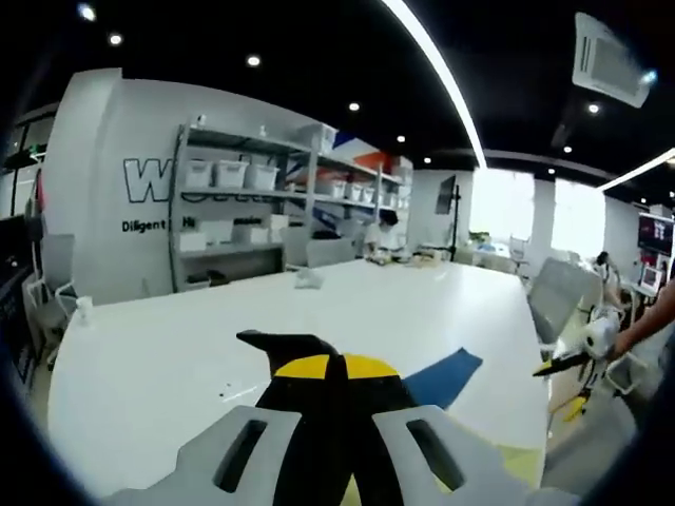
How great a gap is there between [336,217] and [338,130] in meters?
1.652

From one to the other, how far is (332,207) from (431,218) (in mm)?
2603

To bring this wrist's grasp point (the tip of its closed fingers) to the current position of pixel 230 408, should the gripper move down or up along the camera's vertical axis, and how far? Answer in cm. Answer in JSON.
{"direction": "down", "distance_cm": 23.2}

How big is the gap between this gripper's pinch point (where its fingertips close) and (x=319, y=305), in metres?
0.706

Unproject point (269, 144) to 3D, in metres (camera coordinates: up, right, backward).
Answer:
(1.196, -0.808, -2.198)

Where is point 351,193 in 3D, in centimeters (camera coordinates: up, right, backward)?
(86.1, 13.9, -319.3)

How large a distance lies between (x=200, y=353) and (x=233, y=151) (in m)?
2.546

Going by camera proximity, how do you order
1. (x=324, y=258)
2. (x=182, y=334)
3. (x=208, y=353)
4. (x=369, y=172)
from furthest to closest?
(x=369, y=172) > (x=324, y=258) > (x=182, y=334) > (x=208, y=353)

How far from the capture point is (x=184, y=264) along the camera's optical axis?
1.967 meters

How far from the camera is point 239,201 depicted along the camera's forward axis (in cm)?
248.6

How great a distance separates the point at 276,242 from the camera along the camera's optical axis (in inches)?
91.80

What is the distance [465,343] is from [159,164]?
2.766m

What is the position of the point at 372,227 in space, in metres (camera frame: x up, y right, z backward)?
(0.302, 0.365, -2.649)

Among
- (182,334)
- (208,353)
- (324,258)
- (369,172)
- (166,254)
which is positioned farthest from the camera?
(369,172)

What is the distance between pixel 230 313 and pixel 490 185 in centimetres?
594.7

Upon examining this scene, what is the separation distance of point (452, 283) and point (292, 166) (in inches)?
105.27

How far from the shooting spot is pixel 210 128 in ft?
4.950

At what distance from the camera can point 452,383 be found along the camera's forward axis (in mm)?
394

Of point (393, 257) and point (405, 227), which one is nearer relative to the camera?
point (393, 257)

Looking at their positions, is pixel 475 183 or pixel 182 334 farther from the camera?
pixel 475 183

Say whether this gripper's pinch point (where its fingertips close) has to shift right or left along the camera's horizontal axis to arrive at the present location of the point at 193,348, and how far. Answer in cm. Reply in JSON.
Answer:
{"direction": "left", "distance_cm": 37.2}

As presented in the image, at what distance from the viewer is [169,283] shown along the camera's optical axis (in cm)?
189.1

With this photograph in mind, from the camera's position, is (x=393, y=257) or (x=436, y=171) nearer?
(x=393, y=257)

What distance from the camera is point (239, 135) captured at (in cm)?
177.5

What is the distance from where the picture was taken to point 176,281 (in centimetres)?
196.1

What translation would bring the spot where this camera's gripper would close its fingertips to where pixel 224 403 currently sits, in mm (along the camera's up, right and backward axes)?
(-228, -216, -178)

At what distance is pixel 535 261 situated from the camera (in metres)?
3.877
